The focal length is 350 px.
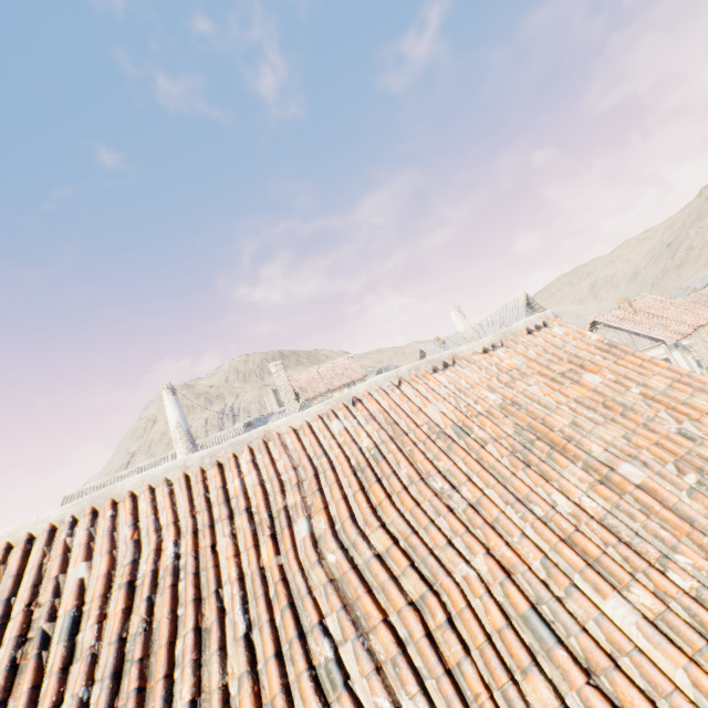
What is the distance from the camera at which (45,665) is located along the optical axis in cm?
264

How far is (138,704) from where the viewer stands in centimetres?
235

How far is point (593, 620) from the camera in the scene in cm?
245

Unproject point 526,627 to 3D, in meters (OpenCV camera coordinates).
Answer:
(1.19, 1.90, 2.46)

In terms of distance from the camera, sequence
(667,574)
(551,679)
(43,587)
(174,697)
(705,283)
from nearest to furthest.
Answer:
(551,679) → (174,697) → (667,574) → (43,587) → (705,283)

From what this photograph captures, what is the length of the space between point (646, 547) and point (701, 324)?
25686mm

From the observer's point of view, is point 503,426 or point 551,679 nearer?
point 551,679

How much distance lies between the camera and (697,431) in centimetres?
367

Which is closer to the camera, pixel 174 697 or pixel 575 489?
pixel 174 697

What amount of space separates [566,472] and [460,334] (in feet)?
103

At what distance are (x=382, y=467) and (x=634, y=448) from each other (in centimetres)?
257

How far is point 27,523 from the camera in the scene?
12.0ft

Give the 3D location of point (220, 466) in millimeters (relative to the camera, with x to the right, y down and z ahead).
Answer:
(-1550, 1306, 4117)

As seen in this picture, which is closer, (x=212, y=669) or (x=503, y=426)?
(x=212, y=669)

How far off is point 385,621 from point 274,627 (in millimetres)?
833

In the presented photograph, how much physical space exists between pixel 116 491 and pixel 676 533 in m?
5.31

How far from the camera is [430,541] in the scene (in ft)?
10.0

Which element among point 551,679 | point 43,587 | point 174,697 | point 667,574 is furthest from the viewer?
point 43,587

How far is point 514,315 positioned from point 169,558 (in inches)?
1155

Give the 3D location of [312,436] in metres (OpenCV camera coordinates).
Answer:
(-0.50, 0.99, 4.27)

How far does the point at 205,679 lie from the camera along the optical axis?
245cm

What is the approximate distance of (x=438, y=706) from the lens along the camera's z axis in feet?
7.16

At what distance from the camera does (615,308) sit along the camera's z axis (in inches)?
922
